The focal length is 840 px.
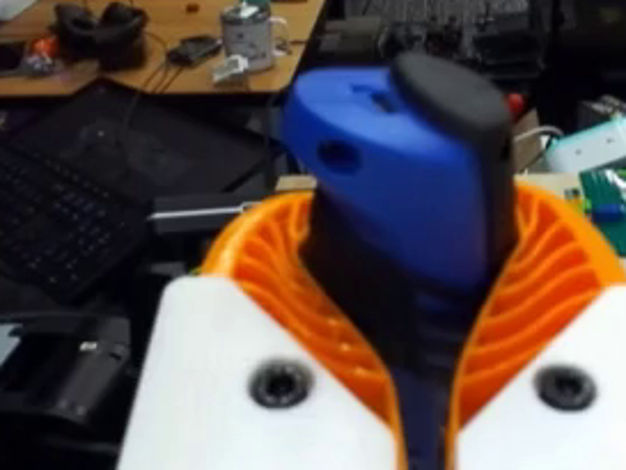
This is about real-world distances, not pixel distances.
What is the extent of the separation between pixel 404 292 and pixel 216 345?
40mm

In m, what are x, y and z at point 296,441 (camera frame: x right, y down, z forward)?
(-0.002, 0.031, 0.130)

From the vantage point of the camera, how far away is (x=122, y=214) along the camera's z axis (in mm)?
900

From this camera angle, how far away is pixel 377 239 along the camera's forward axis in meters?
0.164

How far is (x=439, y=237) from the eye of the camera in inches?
6.31

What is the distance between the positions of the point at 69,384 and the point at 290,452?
0.303 m

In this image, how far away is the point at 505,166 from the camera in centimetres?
15.9

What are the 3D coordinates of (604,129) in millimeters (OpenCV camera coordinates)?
(363, -131, 1008)

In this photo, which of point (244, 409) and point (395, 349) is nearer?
point (244, 409)

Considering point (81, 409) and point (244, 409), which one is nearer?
point (244, 409)

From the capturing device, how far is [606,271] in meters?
0.157

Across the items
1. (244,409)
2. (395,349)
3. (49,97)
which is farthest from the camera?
(49,97)

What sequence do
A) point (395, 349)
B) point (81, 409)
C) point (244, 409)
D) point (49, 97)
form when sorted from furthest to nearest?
point (49, 97)
point (81, 409)
point (395, 349)
point (244, 409)

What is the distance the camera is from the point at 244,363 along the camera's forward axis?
0.143 meters

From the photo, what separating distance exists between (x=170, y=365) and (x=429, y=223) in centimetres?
5.3

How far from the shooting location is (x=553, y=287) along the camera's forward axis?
6.07 inches

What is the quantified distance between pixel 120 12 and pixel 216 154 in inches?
29.55

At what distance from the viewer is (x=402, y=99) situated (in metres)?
0.161

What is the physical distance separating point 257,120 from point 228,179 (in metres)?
0.500

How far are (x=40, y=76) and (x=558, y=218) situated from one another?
5.004 ft

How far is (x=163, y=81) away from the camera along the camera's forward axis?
1.468 metres

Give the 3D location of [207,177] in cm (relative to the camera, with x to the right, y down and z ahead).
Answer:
(-11.7, -6.6, 96.2)

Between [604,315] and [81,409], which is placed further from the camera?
[81,409]
